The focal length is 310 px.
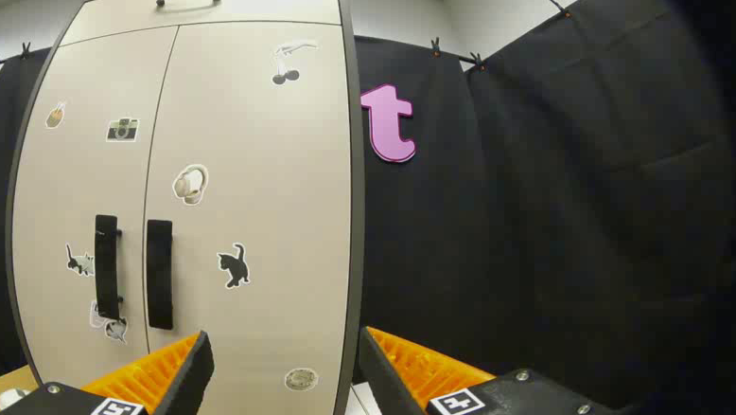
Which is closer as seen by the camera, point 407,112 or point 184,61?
point 184,61

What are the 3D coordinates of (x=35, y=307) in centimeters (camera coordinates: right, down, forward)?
(-46.3, 18.8, 21.2)

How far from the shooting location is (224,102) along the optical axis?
342mm

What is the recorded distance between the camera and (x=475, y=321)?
0.813 metres

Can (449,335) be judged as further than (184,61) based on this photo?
Yes

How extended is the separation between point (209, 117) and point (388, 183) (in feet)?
1.692

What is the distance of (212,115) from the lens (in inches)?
13.22

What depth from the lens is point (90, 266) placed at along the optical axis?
0.267m

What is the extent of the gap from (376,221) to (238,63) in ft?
1.722

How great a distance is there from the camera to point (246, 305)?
1.070 feet

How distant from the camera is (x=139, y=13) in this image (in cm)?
30.9

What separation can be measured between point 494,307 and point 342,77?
798 mm

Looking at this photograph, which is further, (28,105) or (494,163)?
(494,163)

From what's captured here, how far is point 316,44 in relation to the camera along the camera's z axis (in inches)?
15.42

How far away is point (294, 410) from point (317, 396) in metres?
0.043

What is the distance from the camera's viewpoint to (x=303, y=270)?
35.0 cm

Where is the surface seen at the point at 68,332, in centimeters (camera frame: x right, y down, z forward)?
(-40.4, 22.3, 23.6)

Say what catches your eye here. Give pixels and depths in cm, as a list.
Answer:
- cream double-door shoe cabinet [238,129]: 34.4 cm
